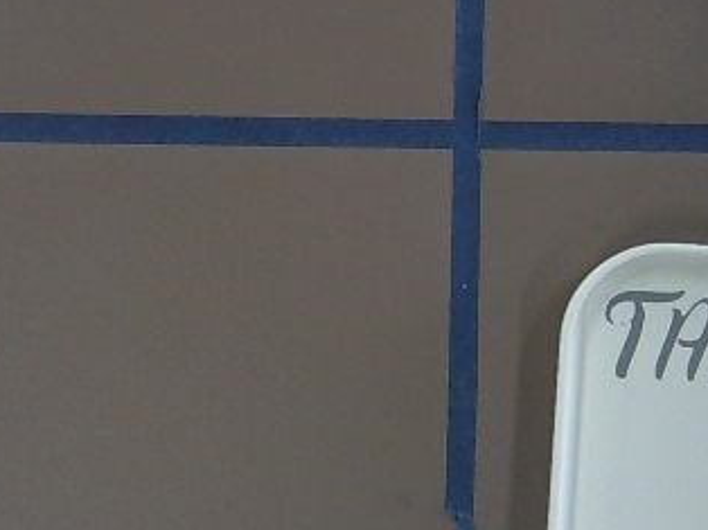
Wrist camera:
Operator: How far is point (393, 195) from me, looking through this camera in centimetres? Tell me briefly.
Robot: Around 36.0 centimeters.
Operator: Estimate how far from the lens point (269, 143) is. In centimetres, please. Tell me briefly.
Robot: The camera is 35.8 centimeters from point (269, 143).
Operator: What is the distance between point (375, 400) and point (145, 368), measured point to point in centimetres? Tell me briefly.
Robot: approx 8.0 centimeters
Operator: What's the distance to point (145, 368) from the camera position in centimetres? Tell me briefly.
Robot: Roughly 36.4 centimeters.
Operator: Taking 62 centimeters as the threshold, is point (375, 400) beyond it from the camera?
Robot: no
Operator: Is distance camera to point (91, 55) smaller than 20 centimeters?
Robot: no
